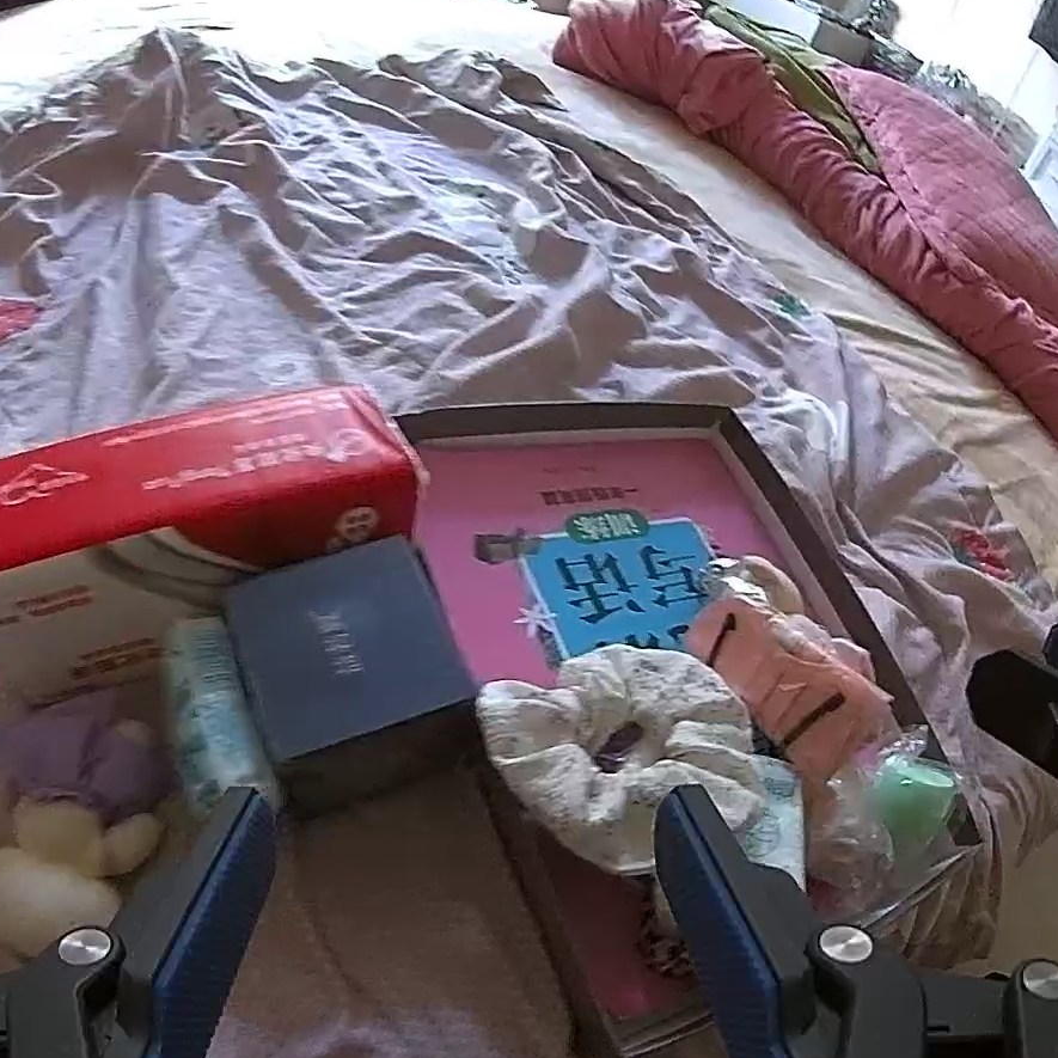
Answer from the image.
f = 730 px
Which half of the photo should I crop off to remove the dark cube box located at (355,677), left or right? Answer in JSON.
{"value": "left"}
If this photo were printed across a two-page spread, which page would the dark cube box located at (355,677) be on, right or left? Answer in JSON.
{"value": "left"}
